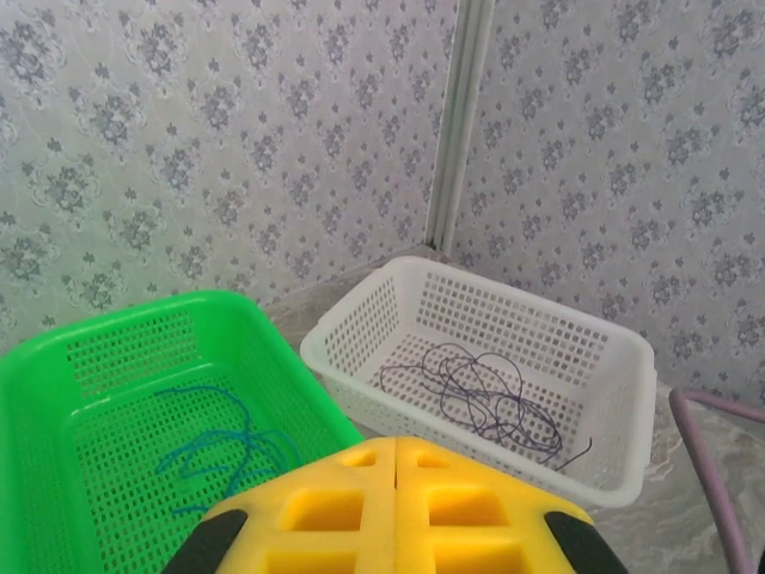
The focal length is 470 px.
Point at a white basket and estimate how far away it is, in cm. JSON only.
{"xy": [586, 365], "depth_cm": 59.8}
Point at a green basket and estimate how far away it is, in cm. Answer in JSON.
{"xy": [89, 429], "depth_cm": 50.4}
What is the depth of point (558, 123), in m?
0.715
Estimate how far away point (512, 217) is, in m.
0.834
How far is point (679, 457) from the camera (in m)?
0.549
